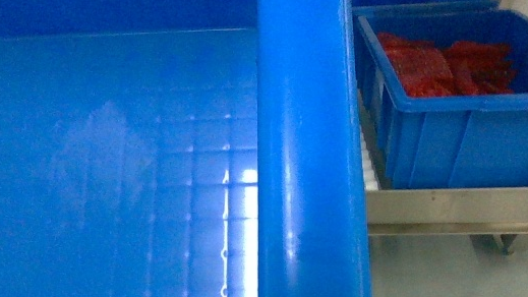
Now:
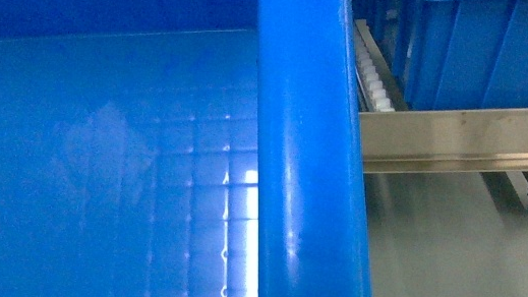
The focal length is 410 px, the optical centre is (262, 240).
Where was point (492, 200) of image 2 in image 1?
[469, 241]
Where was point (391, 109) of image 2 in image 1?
[374, 185]
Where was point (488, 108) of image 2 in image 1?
[455, 186]
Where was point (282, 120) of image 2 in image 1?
moved
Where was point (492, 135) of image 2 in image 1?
[458, 208]
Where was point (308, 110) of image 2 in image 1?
moved
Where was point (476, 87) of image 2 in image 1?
[444, 171]
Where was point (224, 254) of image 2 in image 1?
moved
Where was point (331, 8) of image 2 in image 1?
on the gripper
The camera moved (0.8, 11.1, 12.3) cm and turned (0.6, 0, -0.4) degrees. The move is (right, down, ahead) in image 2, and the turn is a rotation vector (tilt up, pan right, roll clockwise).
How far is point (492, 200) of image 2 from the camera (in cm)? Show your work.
Match in image 1: (469, 241)
Lens distortion: small
Corrected for the turn = (469, 241) rotated by (-0.6, 0, 0.4) degrees = (469, 247)
Disparity in y = 247 − 200 = 47 px
Pixels from centre = 247 − 240 = 7 px
Depth = (focal length × move down − pixels from centre × move ahead) / disparity = (410 × 11.1 − 7 × 12.3) / 47 = (4551 − 86.1) / 47 = 4464.9 / 47 = 95.0 cm
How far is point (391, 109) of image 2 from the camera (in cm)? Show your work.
Match in image 1: (374, 185)
Lens distortion: small
Corrected for the turn = (374, 185) rotated by (-0.6, 0, 0.4) degrees = (374, 190)
Disparity in y = 190 − 109 = 81 px
Pixels from centre = 190 − 240 = -50 px
Depth = (focal length × move down − pixels from centre × move ahead) / disparity = (410 × 11.1 − (-50) × 12.3) / 81 = (4551 − (-615)) / 81 = 5166 / 81 = 63.8 cm
